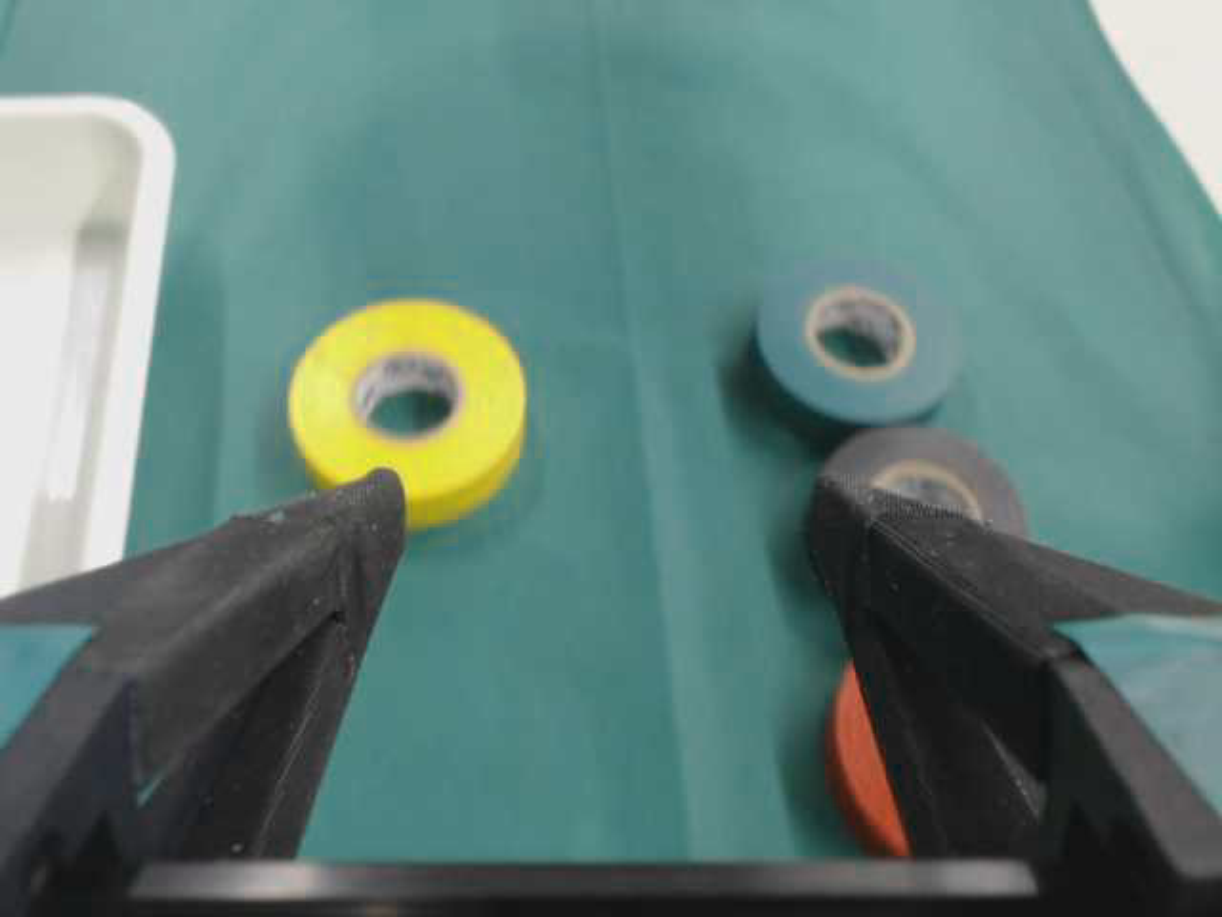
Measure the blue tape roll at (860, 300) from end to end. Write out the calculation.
Physical span: about 6.8 cm
Endpoints: (772, 292), (942, 395)
Apparent span = sqrt((942 - 772)^2 + (395 - 292)^2) = 199 px
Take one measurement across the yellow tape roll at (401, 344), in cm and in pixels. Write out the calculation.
Physical span: about 7.8 cm
Endpoints: (302, 357), (518, 454)
Apparent span = sqrt((518 - 302)^2 + (454 - 357)^2) = 237 px
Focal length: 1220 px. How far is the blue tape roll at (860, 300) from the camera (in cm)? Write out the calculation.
Depth = focal length * physical span / apparent span = 1220 * 6.8 / 199 = 41.7 cm
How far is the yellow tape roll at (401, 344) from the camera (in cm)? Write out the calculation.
Depth = focal length * physical span / apparent span = 1220 * 7.8 / 237 = 40.2 cm
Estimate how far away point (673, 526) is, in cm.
39.3
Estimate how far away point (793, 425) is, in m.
0.413
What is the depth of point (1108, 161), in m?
0.497
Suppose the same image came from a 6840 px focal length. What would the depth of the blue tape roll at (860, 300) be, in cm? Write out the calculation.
Depth = focal length * physical span / apparent span = 6840 * 6.8 / 199 = 233.7 cm
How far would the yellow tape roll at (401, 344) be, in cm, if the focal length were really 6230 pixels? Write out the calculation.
Depth = focal length * physical span / apparent span = 6230 * 7.8 / 237 = 205.0 cm
